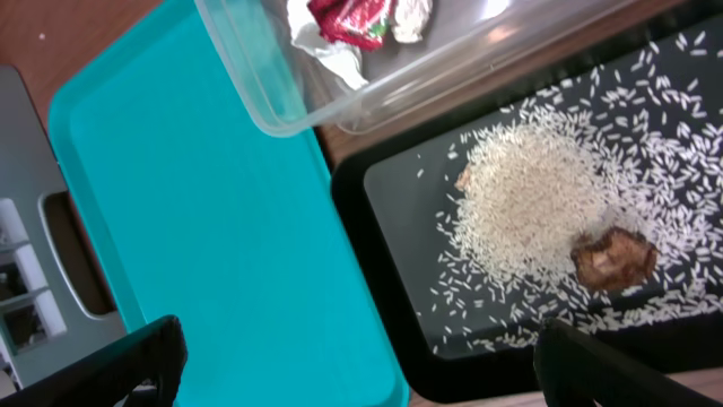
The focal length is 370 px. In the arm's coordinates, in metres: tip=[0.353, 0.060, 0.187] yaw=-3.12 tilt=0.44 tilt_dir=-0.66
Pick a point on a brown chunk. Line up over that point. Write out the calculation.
Brown chunk: pixel (616, 260)
Going straight down, the gripper lands at: (447, 210)
Offset right in the picture ≈ 0.105 m
Offset up in the picture ≈ -0.020 m
Picture right, in the arm's axes = (cos(yaw), sin(yaw)) = (cos(-3.12), sin(-3.12)) = (-1.000, -0.022)
Picture up, in the arm's axes = (-sin(yaw), cos(yaw)) = (0.022, -1.000)
Move = offset right × picture right + offset up × picture up = 0.105 × (-1.000, -0.022) + (-0.020) × (0.022, -1.000) = (-0.105, 0.018) m
Target = tip + move = (0.353, 0.060) + (-0.105, 0.018) = (0.248, 0.078) m
Length of the move = √((-0.105)² + 0.018²) = 0.107 m
Lined up to begin with (within 0.02 m)? 0.107 ≥ 0.02, so no
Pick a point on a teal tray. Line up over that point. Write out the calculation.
Teal tray: pixel (199, 192)
Going straight down, the gripper lands at: (447, 210)
Offset right in the picture ≈ -0.237 m
Offset up in the picture ≈ 0.001 m
Picture right, in the arm's axes = (cos(yaw), sin(yaw)) = (cos(-3.12), sin(-3.12)) = (-1.000, -0.022)
Picture up, in the arm's axes = (-sin(yaw), cos(yaw)) = (0.022, -1.000)
Move = offset right × picture right + offset up × picture up = -0.237 × (-1.000, -0.022) + 0.001 × (0.022, -1.000) = (0.237, 0.004) m
Target = tip + move = (0.353, 0.060) + (0.237, 0.004) = (0.590, 0.064) m
Length of the move = √(0.237² + 0.004²) = 0.237 m
Lined up to begin with (within 0.02 m)? 0.237 ≥ 0.02, so no
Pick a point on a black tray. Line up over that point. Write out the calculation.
Black tray: pixel (673, 345)
Going straight down, the gripper lands at: (447, 210)
Offset right in the picture ≈ 0.146 m
Offset up in the picture ≈ -0.077 m
Picture right, in the arm's axes = (cos(yaw), sin(yaw)) = (cos(-3.12), sin(-3.12)) = (-1.000, -0.022)
Picture up, in the arm's axes = (-sin(yaw), cos(yaw)) = (0.022, -1.000)
Move = offset right × picture right + offset up × picture up = 0.146 × (-1.000, -0.022) + (-0.077) × (0.022, -1.000) = (-0.148, 0.074) m
Target = tip + move = (0.353, 0.060) + (-0.148, 0.074) = (0.205, 0.134) m
Length of the move = √((-0.148)² + 0.074²) = 0.165 m
Lined up to begin with (within 0.02 m)? 0.165 ≥ 0.02, so no
